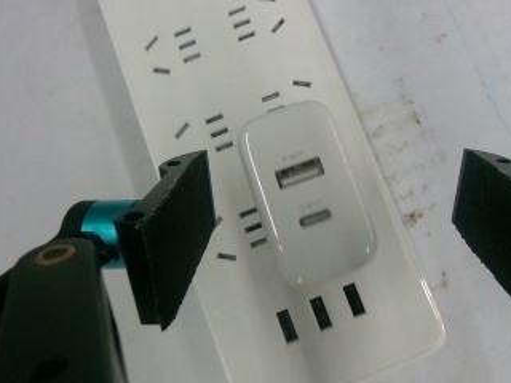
Width across the white boxy wall charger at (312, 211), please. -> 3.8 cm
The white boxy wall charger at (312, 211) — how long is it? -> 6.9 cm
